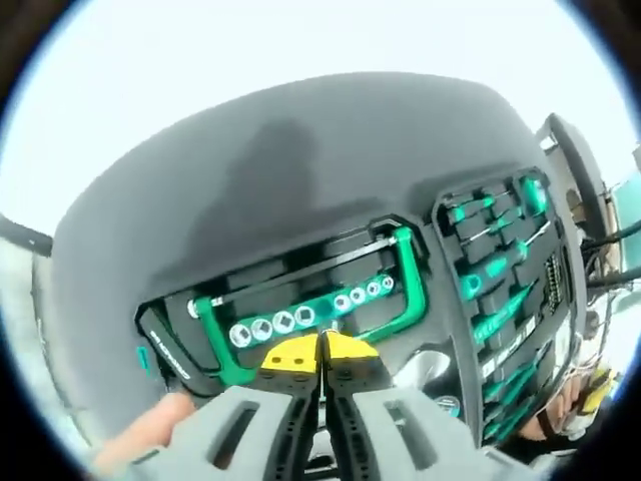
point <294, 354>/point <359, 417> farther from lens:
Point <294, 354>
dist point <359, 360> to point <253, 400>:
4.5cm
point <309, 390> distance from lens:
6.0cm
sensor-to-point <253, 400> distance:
4.9cm
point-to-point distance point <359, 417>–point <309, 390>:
2.2cm
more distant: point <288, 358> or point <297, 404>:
Point <288, 358>
